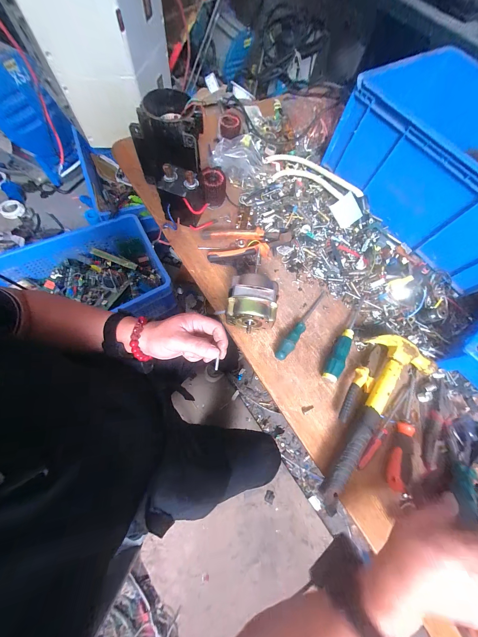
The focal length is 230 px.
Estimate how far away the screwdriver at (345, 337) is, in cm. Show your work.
Edges: (361, 298), (331, 382)
Real size across the view ≈ 17.3 cm
Apparent size = √((361 - 331)² + (382 - 298)²) = 89 px
Distance = focal length · real size / apparent size = 230 · 17.3 / 89 = 44.7 cm
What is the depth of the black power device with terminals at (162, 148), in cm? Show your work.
Edges: (169, 88), (172, 222)
Real size across the view ≈ 27.6 cm
Apparent size = √((172 - 169)² + (222 - 88)²) = 134 px
Distance = focal length · real size / apparent size = 230 · 27.6 / 134 = 47.4 cm
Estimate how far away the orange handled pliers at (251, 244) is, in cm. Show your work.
Edges: (198, 246), (289, 242)
Real size across the view ≈ 19.3 cm
Apparent size = √((289 - 198)² + (246 - 242)²) = 91 px
Distance = focal length · real size / apparent size = 230 · 19.3 / 91 = 48.8 cm
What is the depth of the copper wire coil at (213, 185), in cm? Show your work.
Edges: (212, 167), (216, 208)
Real size across the view ≈ 9.0 cm
Apparent size = √((216 - 212)² + (208 - 167)²) = 41 px
Distance = focal length · real size / apparent size = 230 · 9.0 / 41 = 50.5 cm
